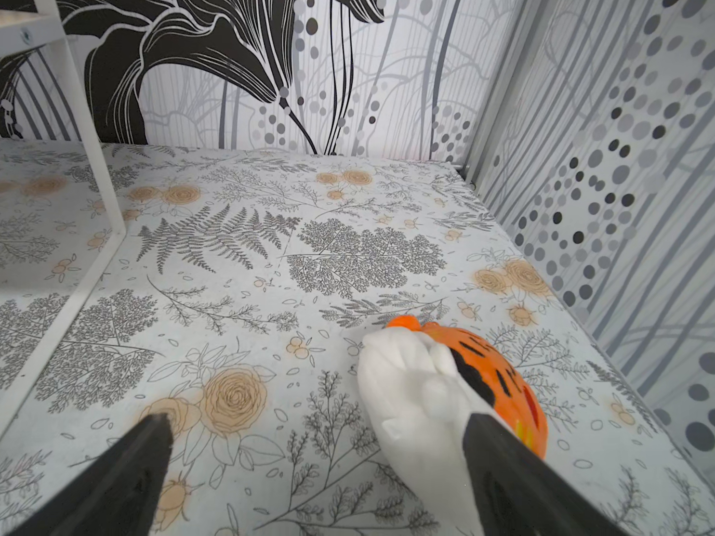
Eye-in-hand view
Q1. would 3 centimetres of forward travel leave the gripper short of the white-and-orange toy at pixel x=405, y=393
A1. yep

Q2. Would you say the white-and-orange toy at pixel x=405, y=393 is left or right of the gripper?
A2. right

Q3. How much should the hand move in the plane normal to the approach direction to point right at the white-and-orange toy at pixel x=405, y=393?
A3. 3.9 centimetres right, 3.5 centimetres down

